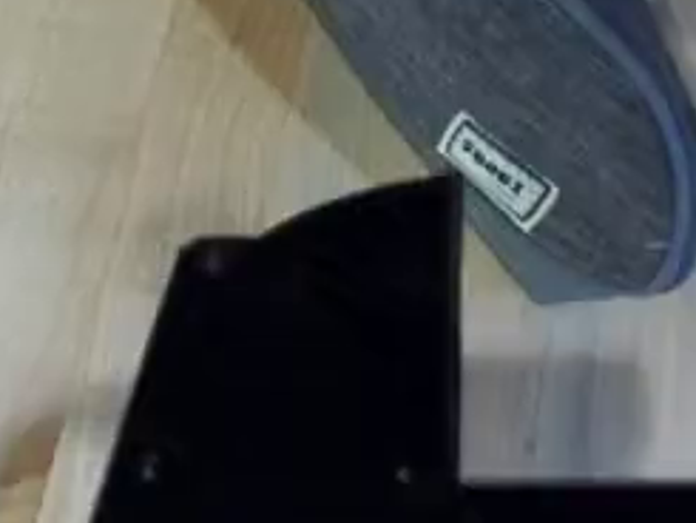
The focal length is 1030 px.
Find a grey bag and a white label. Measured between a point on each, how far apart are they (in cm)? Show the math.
Grey bag: pixel (490, 27), depth: about 27.3 cm
White label: pixel (495, 174), depth: about 29.9 cm
Difference in the image plane: about 4.1 cm
Depth difference = 29.9 - 27.3 = 2.6 cm
Total distance = sqrt(difference in the image plane^2 + depth difference^2) = sqrt(4.1^2 + 2.6^2) = 4.9 cm
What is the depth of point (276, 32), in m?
0.350
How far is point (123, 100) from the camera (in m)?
0.338
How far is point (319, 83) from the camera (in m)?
0.346
